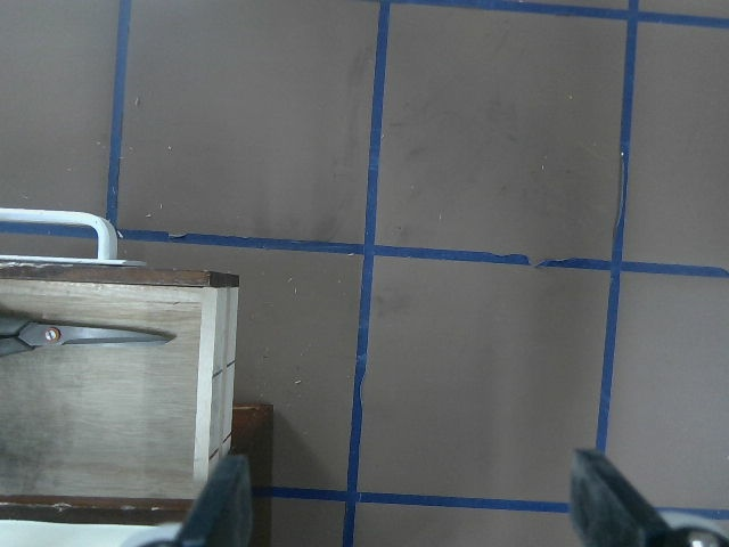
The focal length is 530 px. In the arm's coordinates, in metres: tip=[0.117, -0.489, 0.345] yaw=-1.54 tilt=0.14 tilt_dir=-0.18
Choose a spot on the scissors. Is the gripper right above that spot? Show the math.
Scissors: at (21, 335)
Spot straight below the gripper: (373, 348)
Gap right in the picture ≈ -0.247 m
Gap up in the picture ≈ 0.030 m
Picture right, in the arm's axes = (cos(yaw), sin(yaw)) = (cos(-1.54), sin(-1.54)) = (0.031, -1.000)
Picture up, in the arm's axes = (-sin(yaw), cos(yaw)) = (1.000, 0.031)
Move = gap right · picture right + gap up · picture up = -0.247 · (0.031, -1.000) + 0.030 · (1.000, 0.031) = (0.022, 0.248) m
New position = tip + move = (0.117, -0.489) + (0.022, 0.248) = (0.139, -0.241) m
Distance to move = √(0.022² + 0.248²) = 0.249 m
Lined up (within 0.02 m)? 0.249 ≥ 0.02, so no
